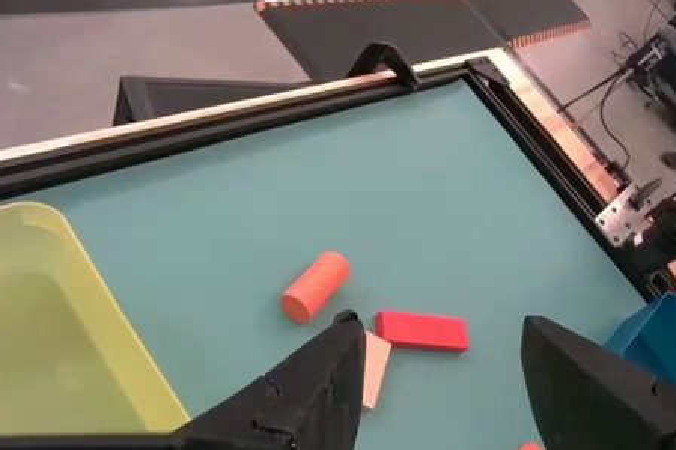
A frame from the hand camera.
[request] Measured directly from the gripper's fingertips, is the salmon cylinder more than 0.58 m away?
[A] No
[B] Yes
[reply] A
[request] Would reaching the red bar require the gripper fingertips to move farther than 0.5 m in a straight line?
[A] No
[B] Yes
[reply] A
